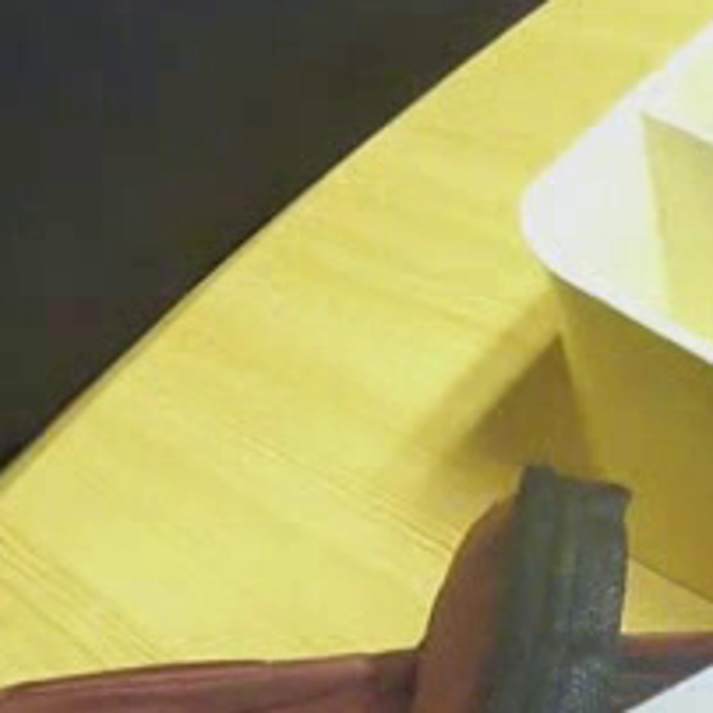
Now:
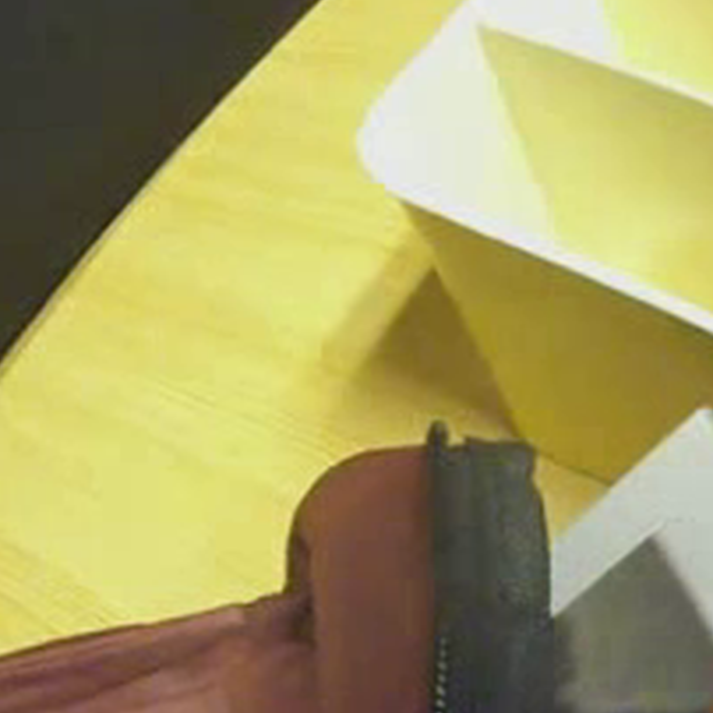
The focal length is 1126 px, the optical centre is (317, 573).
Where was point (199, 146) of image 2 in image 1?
[317, 202]
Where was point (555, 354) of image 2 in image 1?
[663, 456]
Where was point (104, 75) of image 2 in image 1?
[240, 117]
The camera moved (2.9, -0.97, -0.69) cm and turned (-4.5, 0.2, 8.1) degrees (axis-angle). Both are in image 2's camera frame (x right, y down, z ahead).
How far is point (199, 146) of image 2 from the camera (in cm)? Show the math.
Same point in image 1: (317, 202)
Lens distortion: too large to triangulate
Depth by eye ≈ 62.8 cm
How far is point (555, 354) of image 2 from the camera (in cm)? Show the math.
Same point in image 1: (663, 456)
Lens distortion: too large to triangulate
Depth by eye ≈ 37.7 cm
